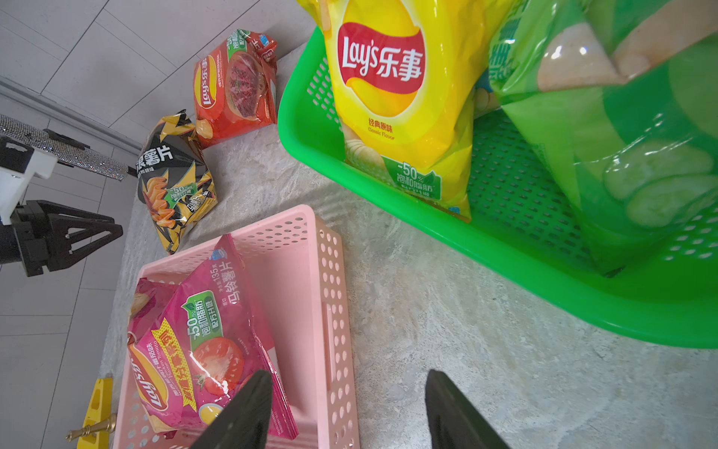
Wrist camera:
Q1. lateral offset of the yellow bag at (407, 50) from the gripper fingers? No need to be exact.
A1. The side-to-side move that centers the gripper on the yellow bag at (407, 50) is 4 centimetres to the right.

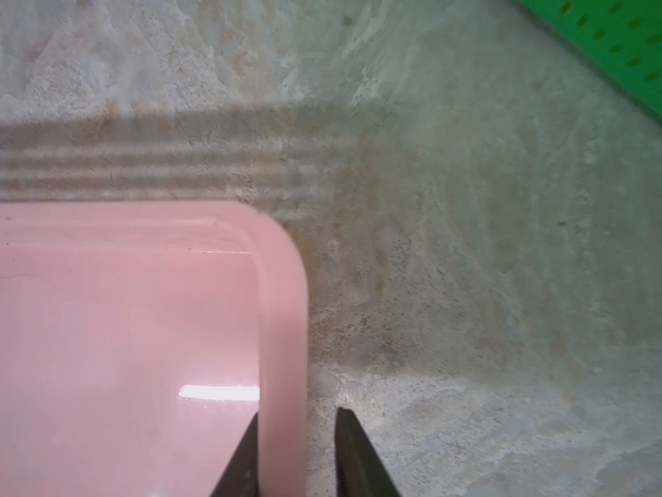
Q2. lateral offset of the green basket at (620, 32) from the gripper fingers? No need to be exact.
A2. The side-to-side move that centers the gripper on the green basket at (620, 32) is 12 centimetres to the right.

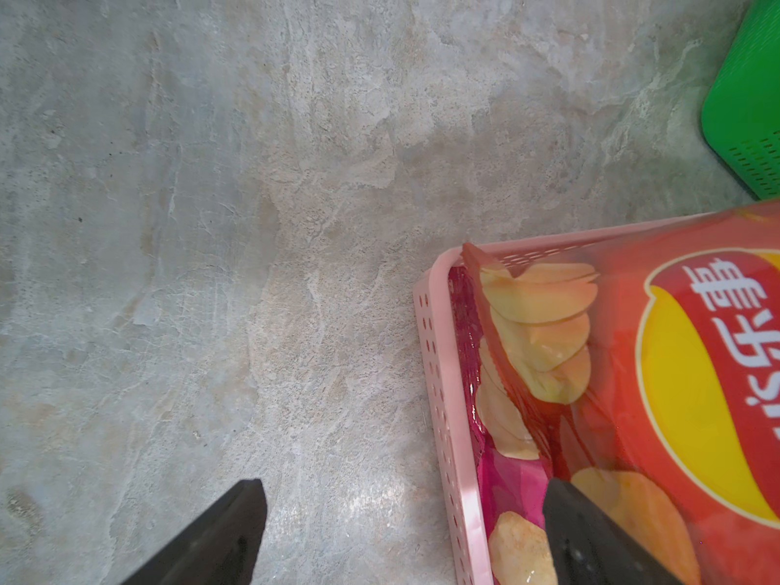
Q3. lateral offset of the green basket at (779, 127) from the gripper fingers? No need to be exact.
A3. The side-to-side move that centers the gripper on the green basket at (779, 127) is 31 centimetres to the right.

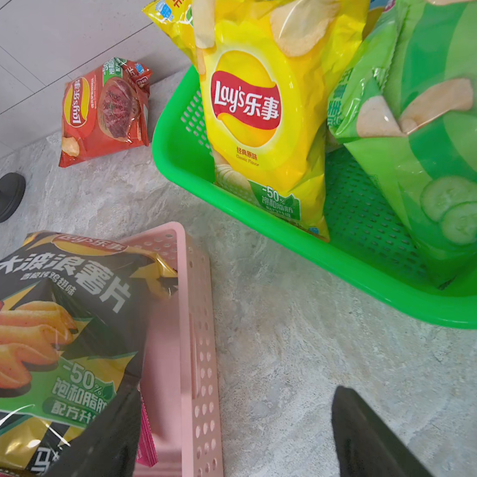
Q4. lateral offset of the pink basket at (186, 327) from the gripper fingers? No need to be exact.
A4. The side-to-side move that centers the gripper on the pink basket at (186, 327) is 5 centimetres to the left.

